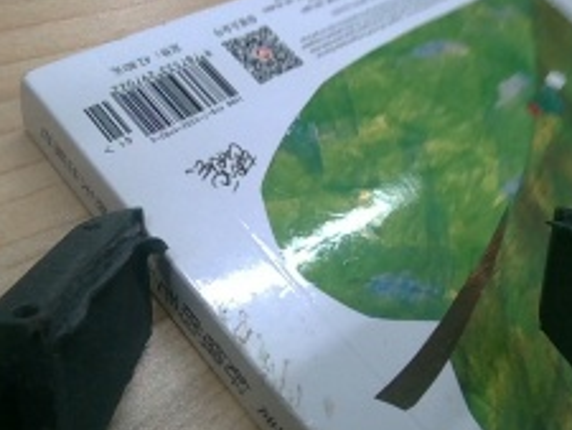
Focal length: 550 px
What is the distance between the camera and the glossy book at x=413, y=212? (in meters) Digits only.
0.103
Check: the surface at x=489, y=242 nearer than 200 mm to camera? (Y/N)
Y.
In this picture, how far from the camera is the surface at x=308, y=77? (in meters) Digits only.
0.121
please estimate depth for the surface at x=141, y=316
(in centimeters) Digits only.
8.6
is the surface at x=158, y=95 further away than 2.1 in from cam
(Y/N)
Y.
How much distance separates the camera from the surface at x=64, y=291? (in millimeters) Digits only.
67
